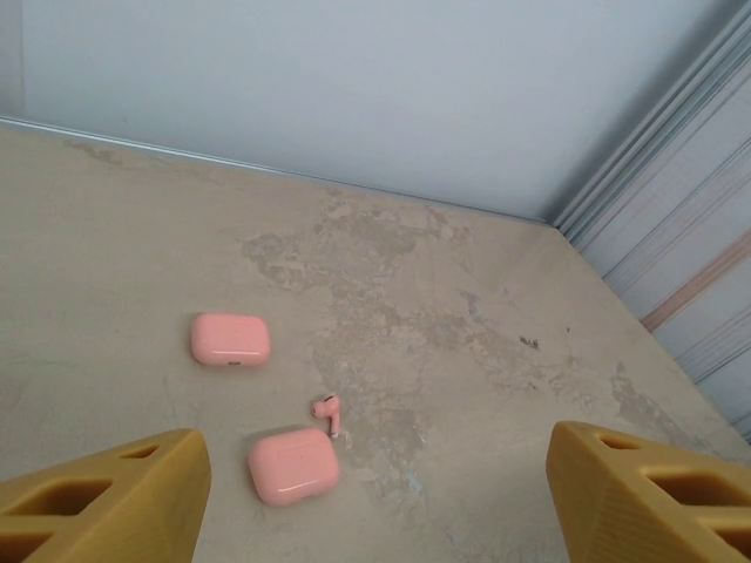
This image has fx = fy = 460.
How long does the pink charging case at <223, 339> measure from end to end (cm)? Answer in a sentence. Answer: The object referred to as the pink charging case at <223, 339> is roughly 5.8 centimeters long.
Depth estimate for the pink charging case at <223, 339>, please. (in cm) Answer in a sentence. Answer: The distance from the camera to the pink charging case at <223, 339> is 34.7 centimeters.
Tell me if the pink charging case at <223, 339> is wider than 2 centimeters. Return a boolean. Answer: True
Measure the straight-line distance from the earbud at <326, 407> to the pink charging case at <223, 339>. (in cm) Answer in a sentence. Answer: distance from the earbud at <326, 407> to the pink charging case at <223, 339> is roughly 9.5 centimeters
